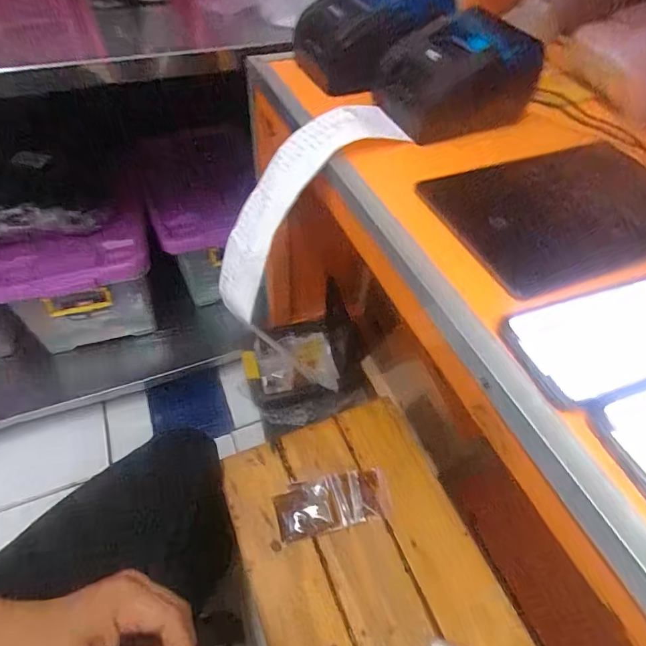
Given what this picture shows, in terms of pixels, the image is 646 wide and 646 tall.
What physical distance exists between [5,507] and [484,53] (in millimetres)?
1279

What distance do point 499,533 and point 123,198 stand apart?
105.8 centimetres

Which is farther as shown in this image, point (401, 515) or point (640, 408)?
point (401, 515)

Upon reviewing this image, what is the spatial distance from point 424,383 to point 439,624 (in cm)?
37.3

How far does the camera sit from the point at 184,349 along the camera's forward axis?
4.069 ft

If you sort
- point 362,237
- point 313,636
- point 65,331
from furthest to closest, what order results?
point 65,331 > point 313,636 > point 362,237

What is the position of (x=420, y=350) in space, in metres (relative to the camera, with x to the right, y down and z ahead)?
(0.175, 0.048, 0.786)

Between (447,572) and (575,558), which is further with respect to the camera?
(447,572)

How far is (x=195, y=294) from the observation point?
4.078 ft

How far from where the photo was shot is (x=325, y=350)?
983mm

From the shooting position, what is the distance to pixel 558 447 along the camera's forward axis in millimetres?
283

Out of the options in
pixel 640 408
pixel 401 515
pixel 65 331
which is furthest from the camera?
pixel 65 331

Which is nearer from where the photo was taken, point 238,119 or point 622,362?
point 622,362

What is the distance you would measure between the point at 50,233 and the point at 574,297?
1037 mm

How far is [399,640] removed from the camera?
1.678 feet

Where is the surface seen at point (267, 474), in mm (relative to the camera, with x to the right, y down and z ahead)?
(-80, 217, 625)

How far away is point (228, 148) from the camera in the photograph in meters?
0.92

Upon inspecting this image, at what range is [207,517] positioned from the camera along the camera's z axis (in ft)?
1.90

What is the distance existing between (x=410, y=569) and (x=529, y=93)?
0.59 metres

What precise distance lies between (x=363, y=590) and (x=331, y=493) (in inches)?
4.69

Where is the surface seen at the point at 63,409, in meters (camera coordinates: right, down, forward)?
(-0.664, 0.220, 1.106)

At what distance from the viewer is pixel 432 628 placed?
1.691 feet

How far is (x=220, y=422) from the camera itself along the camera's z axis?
47.15 inches
